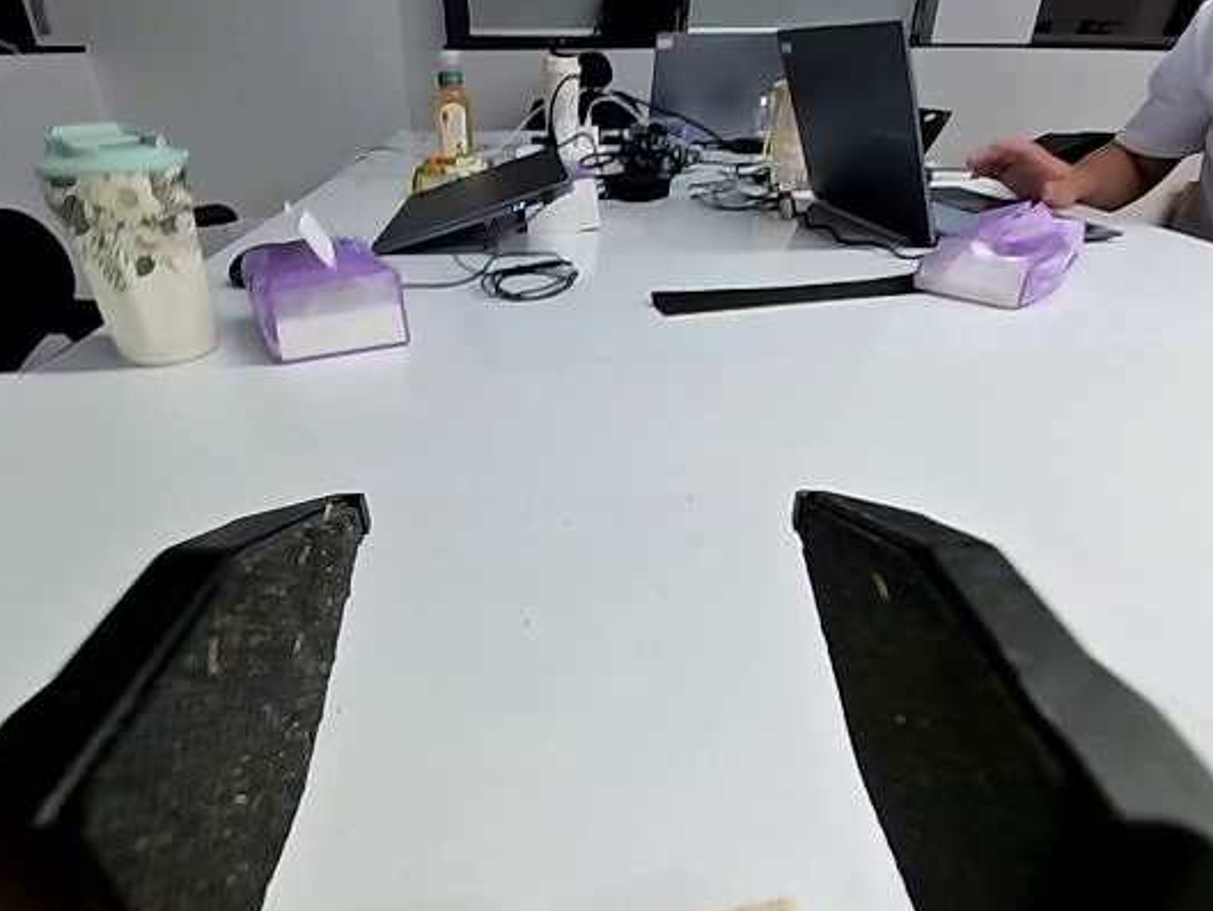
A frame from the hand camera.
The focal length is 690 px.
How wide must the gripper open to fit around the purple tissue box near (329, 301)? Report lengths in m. About 0.104 m.
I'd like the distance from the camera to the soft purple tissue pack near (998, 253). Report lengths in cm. Approximately 61.6 cm.
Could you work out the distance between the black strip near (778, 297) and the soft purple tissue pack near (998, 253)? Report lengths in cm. My estimate is 18.9 cm.
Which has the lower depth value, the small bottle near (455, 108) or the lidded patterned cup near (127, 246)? Pretty sure it's the lidded patterned cup.
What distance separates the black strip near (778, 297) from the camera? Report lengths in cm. Depth: 64.4 cm.
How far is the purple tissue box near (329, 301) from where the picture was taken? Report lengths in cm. Somewhere near 50.0 cm.
